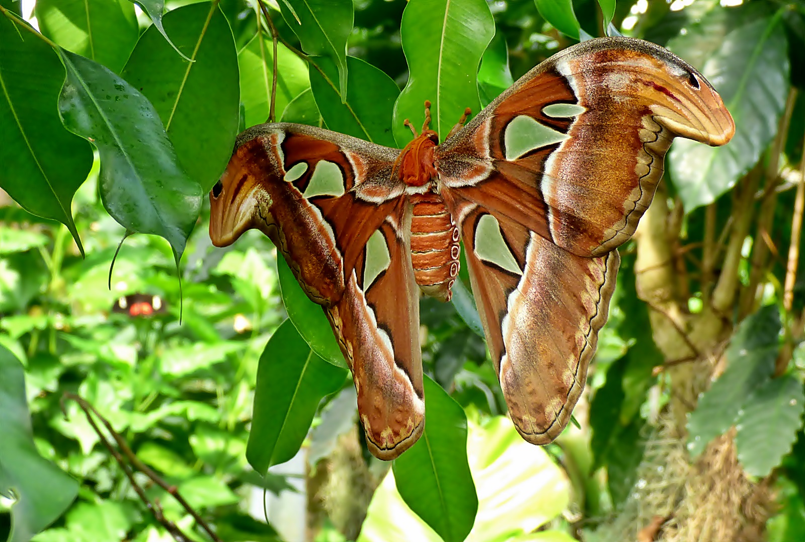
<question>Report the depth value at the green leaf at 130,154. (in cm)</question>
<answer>The green leaf at 130,154 sits about 43.1 centimetres away.</answer>
